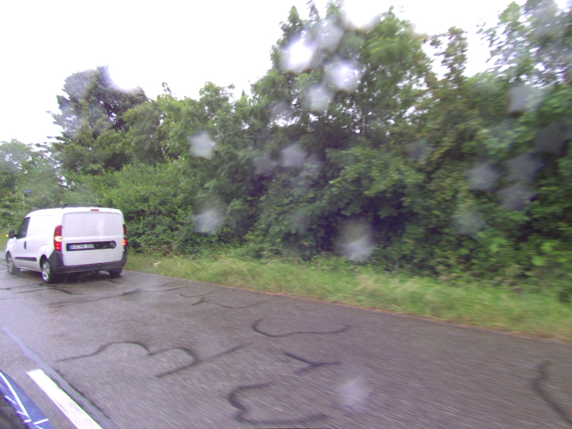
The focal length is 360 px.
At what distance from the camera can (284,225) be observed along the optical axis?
8892 mm

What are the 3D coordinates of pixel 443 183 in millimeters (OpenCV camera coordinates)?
(3256, -616, 7294)

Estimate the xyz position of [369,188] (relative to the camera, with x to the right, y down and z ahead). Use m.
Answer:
(1.66, -0.49, 7.07)

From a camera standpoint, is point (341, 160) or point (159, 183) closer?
point (341, 160)

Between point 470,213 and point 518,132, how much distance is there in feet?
5.40

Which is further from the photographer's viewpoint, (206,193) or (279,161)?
(279,161)

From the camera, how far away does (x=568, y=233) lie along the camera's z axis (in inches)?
300

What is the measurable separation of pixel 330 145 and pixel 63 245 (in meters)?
7.08

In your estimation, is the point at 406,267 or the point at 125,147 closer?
the point at 406,267

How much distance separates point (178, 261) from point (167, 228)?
1.63 meters

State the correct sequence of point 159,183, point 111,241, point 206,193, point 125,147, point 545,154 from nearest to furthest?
point 545,154
point 111,241
point 206,193
point 159,183
point 125,147

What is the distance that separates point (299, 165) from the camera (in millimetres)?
11394

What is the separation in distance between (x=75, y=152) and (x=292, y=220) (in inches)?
661

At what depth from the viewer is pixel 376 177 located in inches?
297

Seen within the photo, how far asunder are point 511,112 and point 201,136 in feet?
24.8

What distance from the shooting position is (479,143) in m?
7.03

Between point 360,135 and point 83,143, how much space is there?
74.0 ft

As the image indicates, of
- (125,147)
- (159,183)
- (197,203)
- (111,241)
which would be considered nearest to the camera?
(111,241)

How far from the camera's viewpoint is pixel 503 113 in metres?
7.22

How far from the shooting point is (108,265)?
8.99 metres

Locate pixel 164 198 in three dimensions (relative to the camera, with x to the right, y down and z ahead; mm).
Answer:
(-3919, -508, 11625)

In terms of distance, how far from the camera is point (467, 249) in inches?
277

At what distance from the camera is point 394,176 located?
22.7ft
